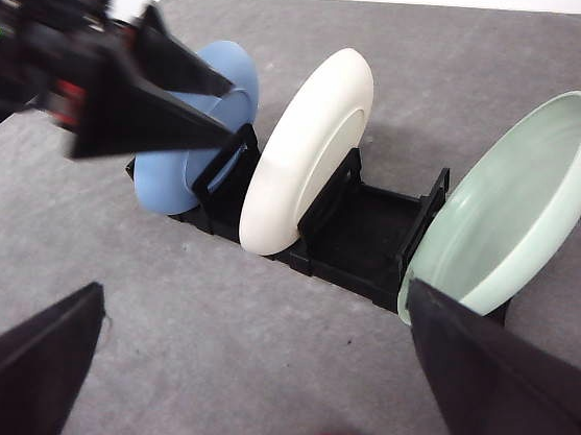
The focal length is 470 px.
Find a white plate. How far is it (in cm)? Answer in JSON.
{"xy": [322, 122], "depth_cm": 35.0}
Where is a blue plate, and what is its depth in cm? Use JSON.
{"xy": [165, 174], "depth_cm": 44.1}
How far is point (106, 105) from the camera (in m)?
0.250
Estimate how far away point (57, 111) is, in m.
0.264
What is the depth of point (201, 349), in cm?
43.9
